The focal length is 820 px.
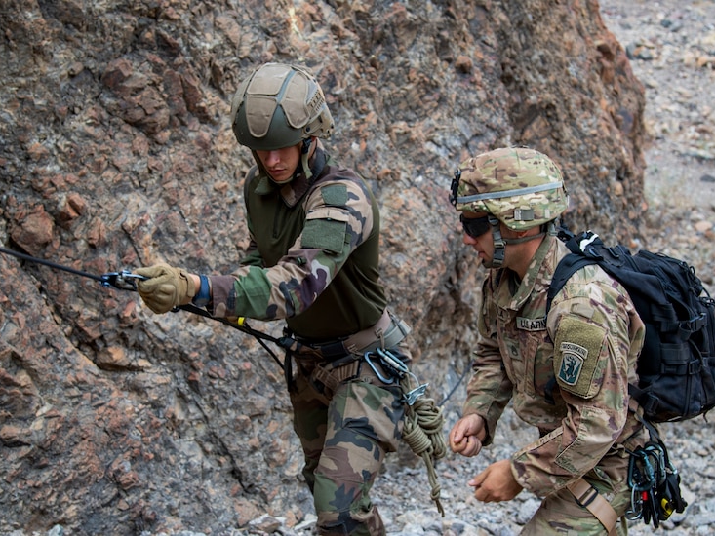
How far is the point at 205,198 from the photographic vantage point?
18.8ft

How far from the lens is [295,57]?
20.9 ft

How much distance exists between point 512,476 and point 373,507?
94 cm

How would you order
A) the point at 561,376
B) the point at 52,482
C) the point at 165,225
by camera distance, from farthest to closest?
1. the point at 165,225
2. the point at 52,482
3. the point at 561,376

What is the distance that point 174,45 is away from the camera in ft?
18.3

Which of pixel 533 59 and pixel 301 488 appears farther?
pixel 533 59

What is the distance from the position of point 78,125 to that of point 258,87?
75.5 inches

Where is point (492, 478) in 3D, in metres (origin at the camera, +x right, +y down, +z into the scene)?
(0.55, 0.85, 3.31)

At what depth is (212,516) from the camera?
528 centimetres

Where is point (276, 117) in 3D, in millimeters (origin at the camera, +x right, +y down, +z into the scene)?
(-362, -674, 3644)

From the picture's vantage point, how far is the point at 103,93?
529cm

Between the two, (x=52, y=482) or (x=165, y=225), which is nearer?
(x=52, y=482)

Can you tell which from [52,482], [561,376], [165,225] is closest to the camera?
[561,376]

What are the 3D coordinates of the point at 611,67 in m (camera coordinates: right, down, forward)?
(2.92, -2.31, 9.40)

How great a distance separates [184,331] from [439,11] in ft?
12.5

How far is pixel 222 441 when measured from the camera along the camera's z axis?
5.51 meters

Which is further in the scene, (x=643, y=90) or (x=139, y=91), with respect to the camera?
(x=643, y=90)

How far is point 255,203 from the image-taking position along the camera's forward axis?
4078mm

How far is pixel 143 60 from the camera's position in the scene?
17.9 feet

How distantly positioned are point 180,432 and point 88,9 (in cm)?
278

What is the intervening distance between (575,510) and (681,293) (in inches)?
39.3

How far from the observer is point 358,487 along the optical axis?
3797 millimetres

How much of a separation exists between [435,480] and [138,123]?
307 centimetres
